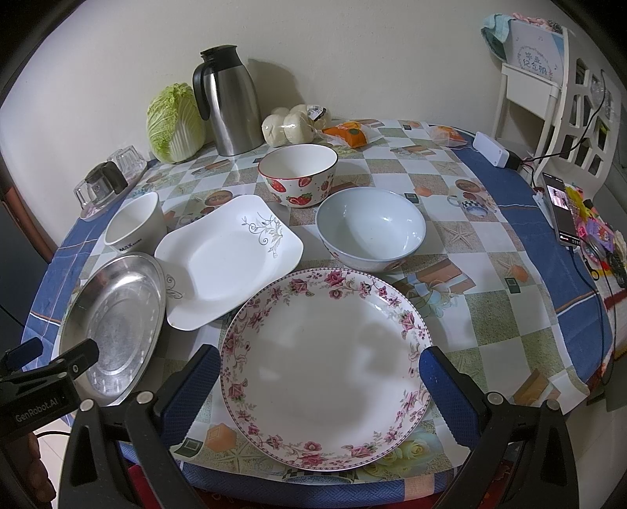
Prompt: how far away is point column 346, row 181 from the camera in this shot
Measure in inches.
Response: 14.6 in

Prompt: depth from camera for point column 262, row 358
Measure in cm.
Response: 20.6 cm

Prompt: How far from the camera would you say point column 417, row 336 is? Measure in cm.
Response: 19.3 cm

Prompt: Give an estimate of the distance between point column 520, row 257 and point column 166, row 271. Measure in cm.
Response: 48.2 cm

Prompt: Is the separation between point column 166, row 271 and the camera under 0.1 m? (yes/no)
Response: no

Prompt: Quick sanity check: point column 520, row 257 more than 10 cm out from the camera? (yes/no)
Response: yes

